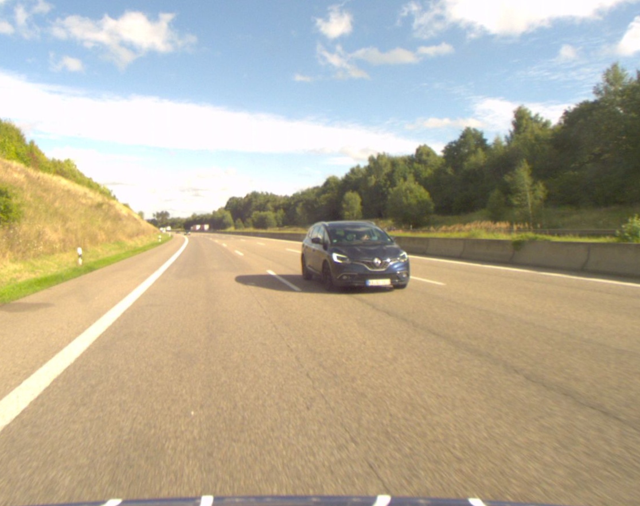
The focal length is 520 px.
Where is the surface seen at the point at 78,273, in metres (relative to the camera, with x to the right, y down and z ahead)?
(-9.09, 0.81, 17.99)

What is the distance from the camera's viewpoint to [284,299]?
39.7 feet

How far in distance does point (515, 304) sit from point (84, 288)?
36.5 ft

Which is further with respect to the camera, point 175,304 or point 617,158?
point 617,158

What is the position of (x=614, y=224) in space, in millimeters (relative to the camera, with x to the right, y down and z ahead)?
(22860, -2475, 48976)

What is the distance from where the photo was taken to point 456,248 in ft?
78.9

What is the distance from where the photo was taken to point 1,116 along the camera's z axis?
68.6m

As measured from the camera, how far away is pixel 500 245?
68.4ft

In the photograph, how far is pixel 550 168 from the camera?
81599mm

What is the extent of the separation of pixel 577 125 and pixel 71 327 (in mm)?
78031

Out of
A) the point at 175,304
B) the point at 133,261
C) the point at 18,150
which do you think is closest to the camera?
the point at 175,304

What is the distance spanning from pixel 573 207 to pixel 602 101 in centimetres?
1859

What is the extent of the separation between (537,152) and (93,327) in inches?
3405

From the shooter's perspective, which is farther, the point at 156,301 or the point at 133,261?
the point at 133,261

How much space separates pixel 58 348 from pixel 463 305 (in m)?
7.71

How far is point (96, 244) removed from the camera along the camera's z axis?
1476 inches

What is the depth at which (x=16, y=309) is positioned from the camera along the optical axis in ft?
34.2

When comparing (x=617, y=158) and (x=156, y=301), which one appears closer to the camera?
(x=156, y=301)

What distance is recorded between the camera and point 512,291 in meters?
13.3

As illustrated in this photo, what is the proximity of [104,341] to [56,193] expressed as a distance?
49.1 m

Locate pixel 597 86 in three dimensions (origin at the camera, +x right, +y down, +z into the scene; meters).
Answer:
(33.01, -21.00, 74.10)

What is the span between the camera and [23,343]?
7.29 m

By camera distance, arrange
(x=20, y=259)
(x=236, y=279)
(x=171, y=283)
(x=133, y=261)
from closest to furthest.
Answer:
1. (x=171, y=283)
2. (x=236, y=279)
3. (x=20, y=259)
4. (x=133, y=261)
